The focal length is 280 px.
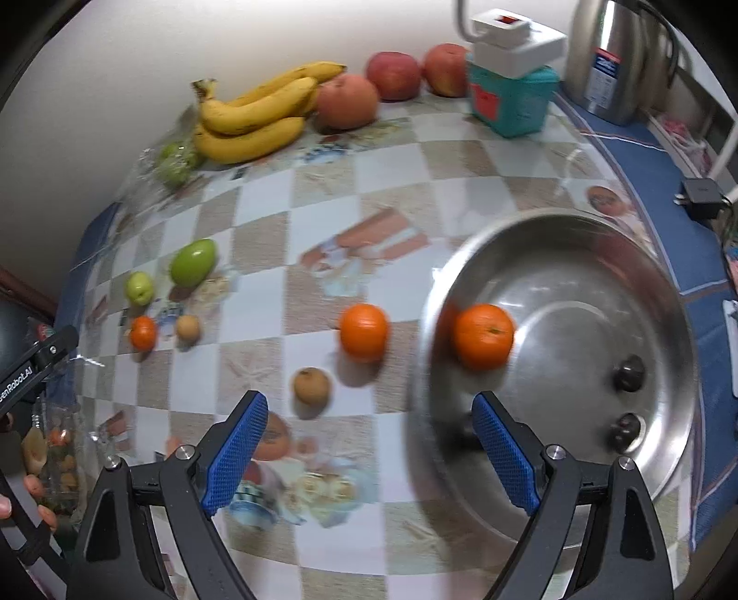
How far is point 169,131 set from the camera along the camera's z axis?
0.332 meters

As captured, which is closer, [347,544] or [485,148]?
[347,544]

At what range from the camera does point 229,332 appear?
0.726 feet

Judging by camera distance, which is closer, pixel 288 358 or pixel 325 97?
pixel 288 358

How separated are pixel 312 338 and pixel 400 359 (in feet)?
0.216

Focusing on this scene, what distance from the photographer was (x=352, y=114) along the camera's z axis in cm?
24.8

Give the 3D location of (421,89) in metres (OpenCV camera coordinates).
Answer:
(0.074, -0.312, 0.290)

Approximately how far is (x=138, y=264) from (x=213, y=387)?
244 millimetres

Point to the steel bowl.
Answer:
(682, 323)

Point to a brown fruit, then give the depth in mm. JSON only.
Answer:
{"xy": [312, 385], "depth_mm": 170}

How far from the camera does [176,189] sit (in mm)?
329

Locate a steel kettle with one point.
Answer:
(608,60)

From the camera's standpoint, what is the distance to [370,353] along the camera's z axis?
16.5cm

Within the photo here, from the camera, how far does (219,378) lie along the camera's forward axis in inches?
8.24

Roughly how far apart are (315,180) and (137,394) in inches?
11.84

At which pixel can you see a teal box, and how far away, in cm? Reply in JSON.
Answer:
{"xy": [507, 101], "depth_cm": 18.7}

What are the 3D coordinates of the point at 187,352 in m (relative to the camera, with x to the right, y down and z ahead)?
(-0.169, 0.033, 0.226)

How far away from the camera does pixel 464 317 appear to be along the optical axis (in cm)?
15.7

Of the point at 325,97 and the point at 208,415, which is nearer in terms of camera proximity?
the point at 208,415

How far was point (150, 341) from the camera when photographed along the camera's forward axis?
0.227m

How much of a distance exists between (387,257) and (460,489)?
6.51 inches
